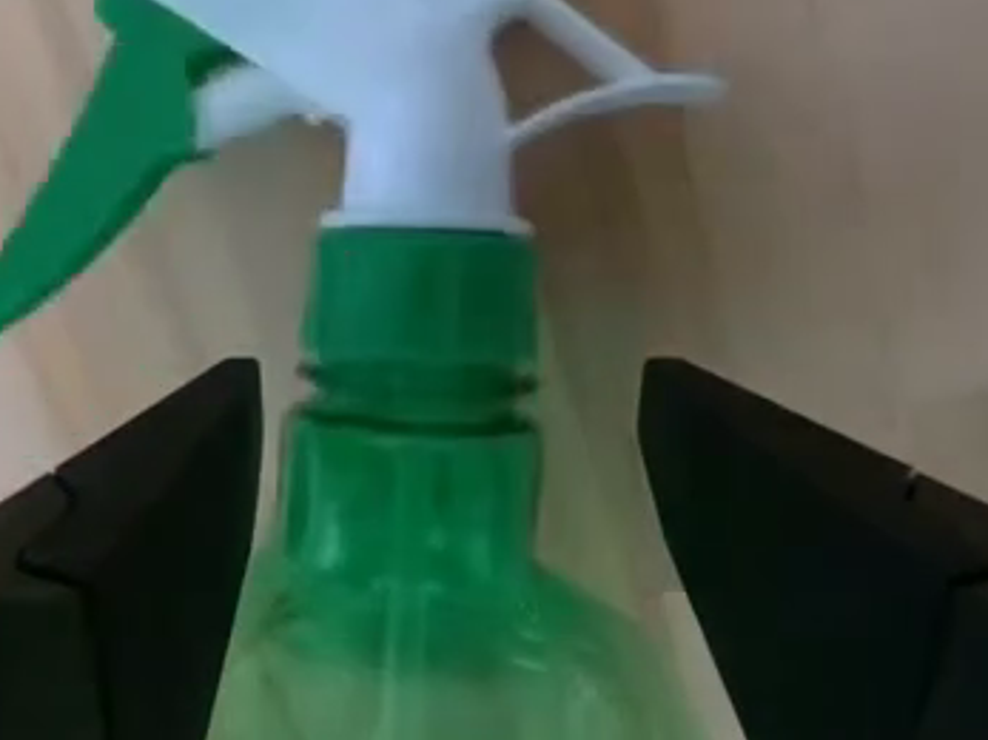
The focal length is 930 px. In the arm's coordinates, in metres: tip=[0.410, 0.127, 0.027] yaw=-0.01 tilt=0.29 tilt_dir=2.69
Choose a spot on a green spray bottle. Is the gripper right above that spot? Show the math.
Green spray bottle: pixel (411, 525)
Where the gripper would land: (459, 408)
Gap right in the picture ≈ -0.004 m
Gap up in the picture ≈ -0.012 m
Picture right, in the arm's axes = (cos(yaw), sin(yaw)) = (cos(-0.01), sin(-0.01)) = (1.000, -0.010)
Picture up, in the arm's axes = (-sin(yaw), cos(yaw)) = (0.010, 1.000)
Move = gap right * picture right + gap up * picture up = -0.004 * (1.000, -0.010) + (-0.012) * (0.010, 1.000) = (-0.004, -0.012) m
Target = tip + move = (0.410, 0.127) + (-0.004, -0.012) = (0.406, 0.115) m
Length of the move = sqrt((-0.004)^2 + (-0.012)^2) = 0.013 m
Lined up (within 0.02 m)? 0.013 < 0.02, so yes
